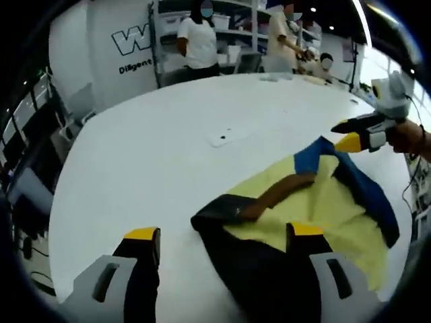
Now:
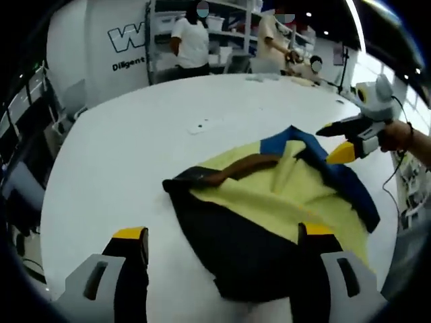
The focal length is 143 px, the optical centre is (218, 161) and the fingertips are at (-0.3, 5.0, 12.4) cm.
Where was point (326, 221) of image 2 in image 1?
[355, 243]
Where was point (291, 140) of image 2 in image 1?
[324, 155]
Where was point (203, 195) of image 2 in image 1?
[239, 231]
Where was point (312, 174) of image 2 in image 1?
[344, 193]
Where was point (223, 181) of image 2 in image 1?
[262, 213]
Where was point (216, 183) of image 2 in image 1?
[254, 217]
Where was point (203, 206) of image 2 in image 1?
[241, 245]
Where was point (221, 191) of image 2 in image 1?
[259, 223]
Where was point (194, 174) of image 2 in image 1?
[230, 208]
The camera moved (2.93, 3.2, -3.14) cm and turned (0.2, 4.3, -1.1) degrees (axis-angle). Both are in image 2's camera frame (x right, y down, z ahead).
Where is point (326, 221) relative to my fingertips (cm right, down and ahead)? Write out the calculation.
In image 1: (355, 243)
Lens distortion: too large to triangulate
Estimated depth ≈ 14.9 cm
Right of the camera ≈ 15.7 cm
Down from the camera ≈ 8.7 cm
Offset = (right, down, depth) − fingertips = (15.7, 8.7, 14.9) − (-0.3, 5.0, 12.4) = (16.0, 3.7, 2.5) cm
Between the fingers? no
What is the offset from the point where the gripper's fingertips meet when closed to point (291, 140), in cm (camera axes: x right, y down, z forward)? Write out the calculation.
In image 1: (324, 155)
Lens distortion: large, but it has little effect on this depth
Corrected for the turn = (324, 155) rotated by (-0.2, -4.3, 1.1) degrees = (308, 158)
Disparity in y = 158 − 140 = 18 px
Pixels from centre = 158 − 161 = -3 px
Depth = (focal length × move down − pixels from centre × move ahead) ÷ disparity = (143 × 3.2 − (-3) × (-3.14)) ÷ 18 = (457.6 − 9.42) ÷ 18 = 448.18 ÷ 18 = 24.9 cm
Right of the camera ≈ 14.1 cm
Down from the camera ≈ -4.0 cm
Offset = (right, down, depth) − fingertips = (14.1, -4.0, 24.9) − (-0.3, 5.0, 12.4) = (14.4, -9.0, 12.5) cm
Between the fingers? no
